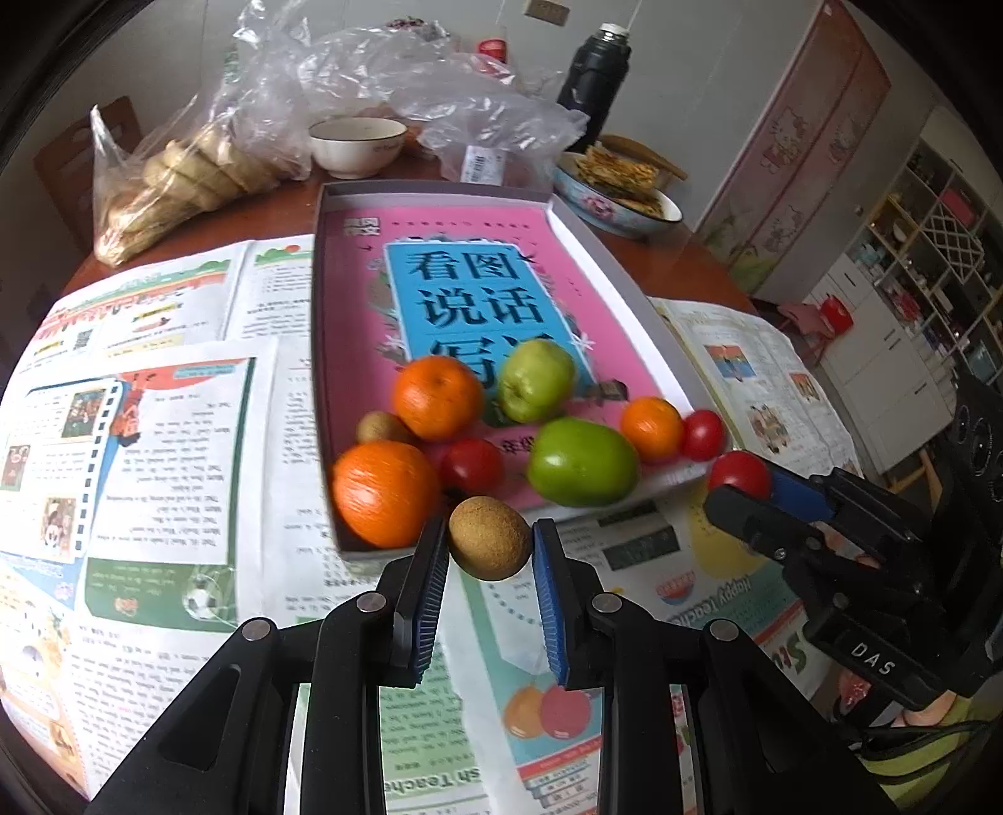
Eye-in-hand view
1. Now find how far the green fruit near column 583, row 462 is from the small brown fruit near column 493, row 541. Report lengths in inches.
2.5 inches
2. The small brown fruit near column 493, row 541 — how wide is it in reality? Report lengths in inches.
1.1 inches
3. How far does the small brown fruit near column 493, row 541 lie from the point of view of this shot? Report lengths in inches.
4.4 inches
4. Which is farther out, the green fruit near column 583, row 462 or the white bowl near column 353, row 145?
the white bowl
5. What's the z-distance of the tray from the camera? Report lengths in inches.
10.4 inches
